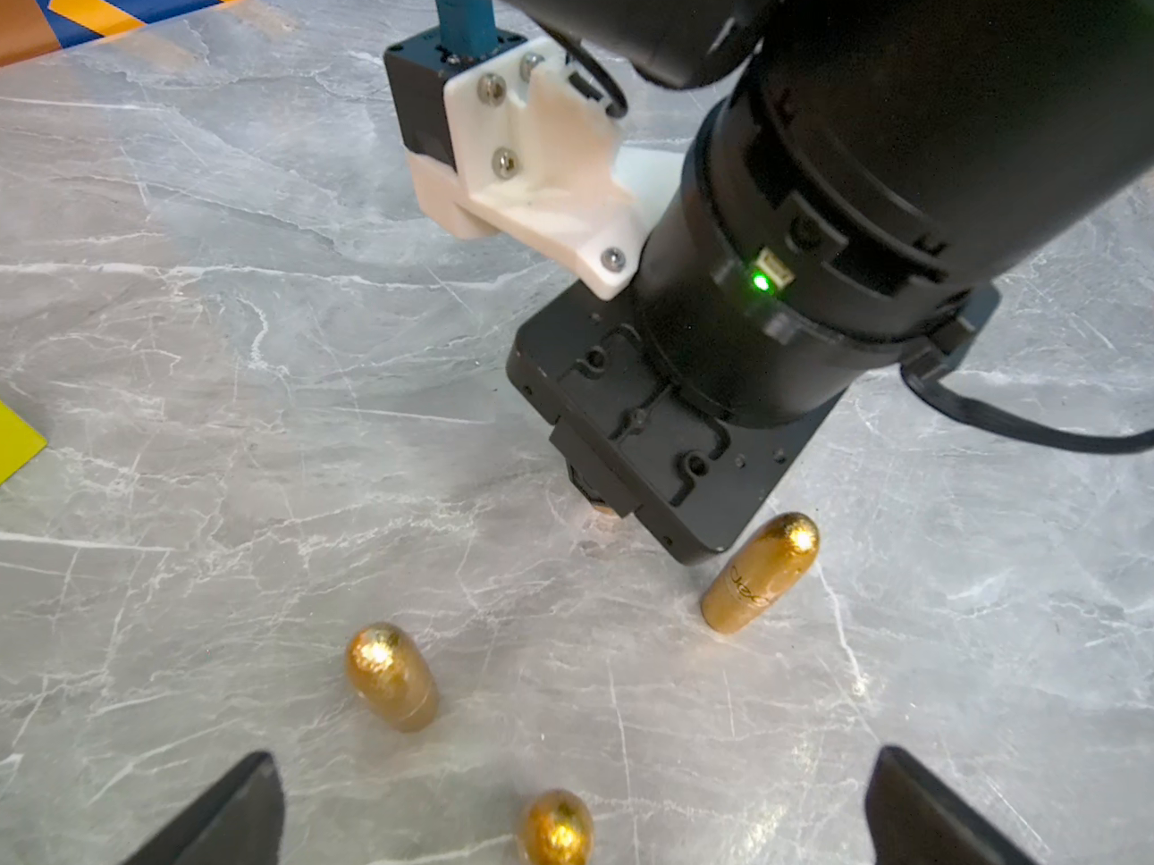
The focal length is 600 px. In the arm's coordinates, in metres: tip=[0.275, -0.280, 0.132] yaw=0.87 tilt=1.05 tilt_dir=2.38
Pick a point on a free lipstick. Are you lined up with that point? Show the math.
Free lipstick: pixel (556, 834)
Where the gripper would land, going straight down: (556, 803)
Gap right in the picture ~ 0.000 m
Gap up in the picture ~ -0.005 m
Picture right, in the arm's axes = (cos(yaw), sin(yaw)) = (cos(0.87), sin(0.87)) = (0.645, 0.764)
Picture up, in the arm's axes = (-sin(yaw), cos(yaw)) = (-0.764, 0.645)
Move = gap right * picture right + gap up * picture up = 0.000 * (0.645, 0.764) + (-0.005) * (-0.764, 0.645) = (0.004, -0.003) m
New position = tip + move = (0.275, -0.280) + (0.004, -0.003) = (0.279, -0.283) m
Distance to move = sqrt(0.004**2 + (-0.003)**2) = 0.005 m
Lined up (within 0.02 m)? 0.005 < 0.02, so yes
